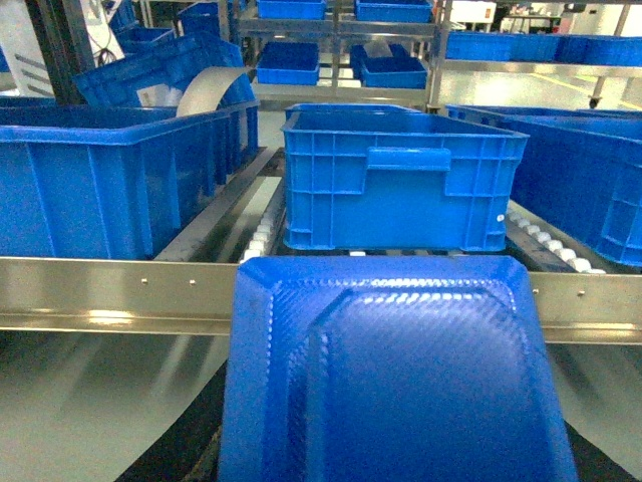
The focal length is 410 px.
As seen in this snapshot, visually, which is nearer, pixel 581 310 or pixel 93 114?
pixel 581 310

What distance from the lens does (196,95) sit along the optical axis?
0.830 m

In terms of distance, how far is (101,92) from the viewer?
0.893m

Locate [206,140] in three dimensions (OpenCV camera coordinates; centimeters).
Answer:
(-22.3, -20.1, 72.8)

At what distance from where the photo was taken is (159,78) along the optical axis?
88.9 centimetres

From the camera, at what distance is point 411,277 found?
7.5 cm

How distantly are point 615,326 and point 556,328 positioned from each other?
76 millimetres

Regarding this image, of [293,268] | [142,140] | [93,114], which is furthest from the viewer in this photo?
[93,114]

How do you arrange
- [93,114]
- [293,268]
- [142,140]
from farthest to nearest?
[93,114] > [142,140] > [293,268]

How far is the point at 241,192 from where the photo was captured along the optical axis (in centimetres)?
80.0

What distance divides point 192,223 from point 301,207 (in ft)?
0.585

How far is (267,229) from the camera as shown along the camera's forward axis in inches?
25.66

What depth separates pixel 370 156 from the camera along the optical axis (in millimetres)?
496

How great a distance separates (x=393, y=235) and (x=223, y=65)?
0.688m

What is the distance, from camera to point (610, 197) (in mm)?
553

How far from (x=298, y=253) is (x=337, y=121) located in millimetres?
433

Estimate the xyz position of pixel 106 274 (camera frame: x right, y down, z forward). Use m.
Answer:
(-0.264, 0.027, 0.477)

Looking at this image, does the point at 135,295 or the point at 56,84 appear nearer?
the point at 135,295

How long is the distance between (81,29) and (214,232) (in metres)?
0.808

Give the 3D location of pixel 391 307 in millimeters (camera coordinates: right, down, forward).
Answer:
(11, 10, 72)

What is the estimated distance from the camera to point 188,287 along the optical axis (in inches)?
19.20

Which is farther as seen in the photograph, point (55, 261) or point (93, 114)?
point (93, 114)

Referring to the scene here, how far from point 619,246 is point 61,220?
0.700 m
